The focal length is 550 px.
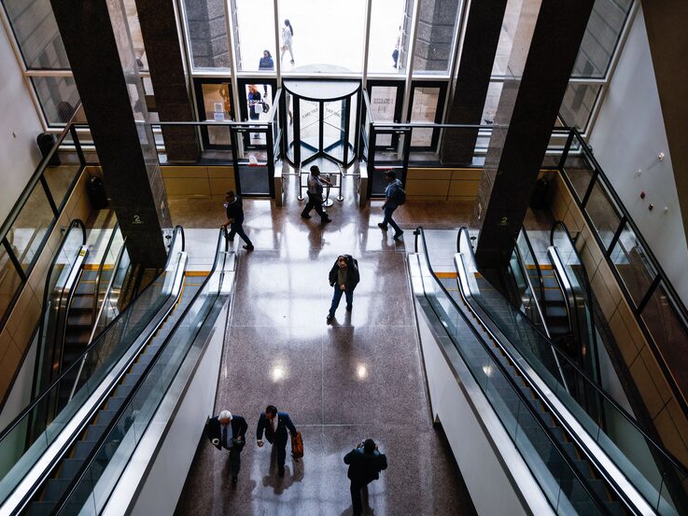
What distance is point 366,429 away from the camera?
22.8 ft

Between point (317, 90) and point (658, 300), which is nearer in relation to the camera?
point (658, 300)

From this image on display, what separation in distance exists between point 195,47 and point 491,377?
29.7 feet

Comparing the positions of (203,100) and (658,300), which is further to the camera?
(203,100)

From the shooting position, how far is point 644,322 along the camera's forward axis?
818 centimetres

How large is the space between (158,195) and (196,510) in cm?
466

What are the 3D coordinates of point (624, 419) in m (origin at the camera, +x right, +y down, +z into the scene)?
(2.54, 1.46, 4.92)

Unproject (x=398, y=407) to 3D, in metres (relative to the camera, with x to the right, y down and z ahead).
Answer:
(0.72, 1.99, 7.26)

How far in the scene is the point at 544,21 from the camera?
21.3 feet

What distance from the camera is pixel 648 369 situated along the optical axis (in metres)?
7.86

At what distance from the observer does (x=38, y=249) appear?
878cm

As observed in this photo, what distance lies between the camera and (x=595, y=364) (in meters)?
8.38

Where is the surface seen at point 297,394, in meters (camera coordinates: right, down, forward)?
(-0.63, 1.83, 7.35)

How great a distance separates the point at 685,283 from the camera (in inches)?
315

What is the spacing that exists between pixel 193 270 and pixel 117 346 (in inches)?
114

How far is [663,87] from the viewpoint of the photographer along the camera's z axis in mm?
3119

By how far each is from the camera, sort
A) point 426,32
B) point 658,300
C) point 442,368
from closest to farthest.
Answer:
point 442,368, point 658,300, point 426,32

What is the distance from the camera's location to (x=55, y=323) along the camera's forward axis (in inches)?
326

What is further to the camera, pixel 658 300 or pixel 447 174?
pixel 447 174

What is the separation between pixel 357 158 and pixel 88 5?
7.13 m

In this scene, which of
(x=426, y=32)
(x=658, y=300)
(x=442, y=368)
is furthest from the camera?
(x=426, y=32)

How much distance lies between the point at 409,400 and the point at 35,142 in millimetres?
9024

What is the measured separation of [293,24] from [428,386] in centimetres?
805
